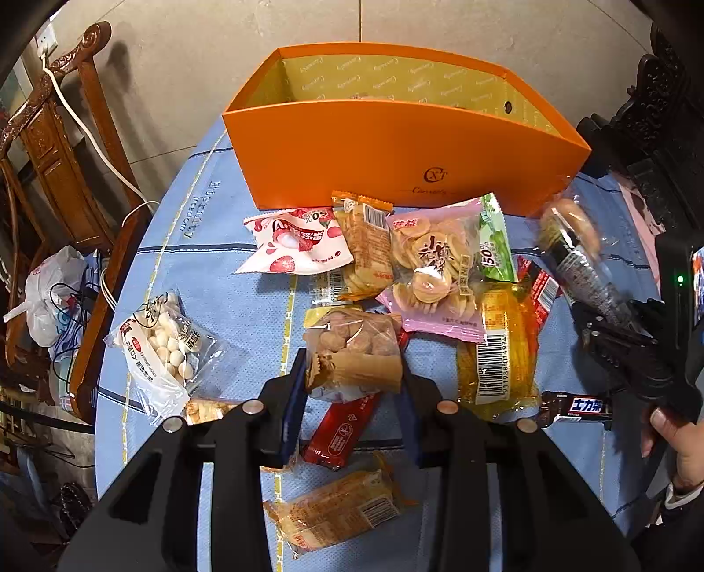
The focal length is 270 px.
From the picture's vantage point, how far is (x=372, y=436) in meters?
0.172

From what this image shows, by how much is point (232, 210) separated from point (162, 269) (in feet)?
0.324

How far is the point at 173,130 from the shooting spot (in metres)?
0.407

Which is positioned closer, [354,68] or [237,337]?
[237,337]

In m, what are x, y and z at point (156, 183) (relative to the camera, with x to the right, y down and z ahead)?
(-0.504, -0.280, 0.538)

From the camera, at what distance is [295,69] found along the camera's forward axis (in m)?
0.276

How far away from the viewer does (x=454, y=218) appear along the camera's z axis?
188 millimetres

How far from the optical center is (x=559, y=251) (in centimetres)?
19.0

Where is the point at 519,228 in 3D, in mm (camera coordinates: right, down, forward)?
(188, -68, 250)

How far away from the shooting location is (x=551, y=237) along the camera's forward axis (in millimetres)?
194

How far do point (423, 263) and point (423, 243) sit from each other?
1.7 cm

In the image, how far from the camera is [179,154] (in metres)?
0.467

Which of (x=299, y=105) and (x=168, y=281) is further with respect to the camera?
(x=168, y=281)

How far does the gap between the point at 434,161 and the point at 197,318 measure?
0.243 metres

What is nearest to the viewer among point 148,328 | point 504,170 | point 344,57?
point 148,328

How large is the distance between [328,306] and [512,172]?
20.7 centimetres

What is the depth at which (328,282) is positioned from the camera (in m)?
0.206
